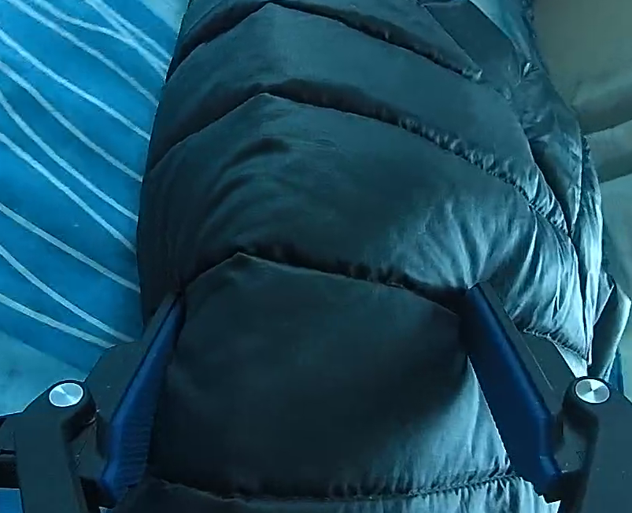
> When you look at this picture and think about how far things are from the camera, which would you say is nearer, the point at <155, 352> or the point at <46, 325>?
point at <155, 352>
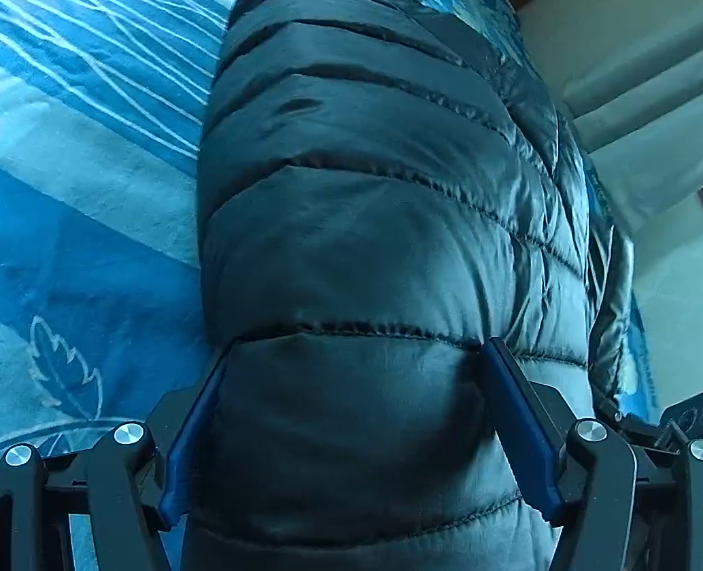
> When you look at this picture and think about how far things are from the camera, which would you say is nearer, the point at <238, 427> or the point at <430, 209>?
point at <238, 427>
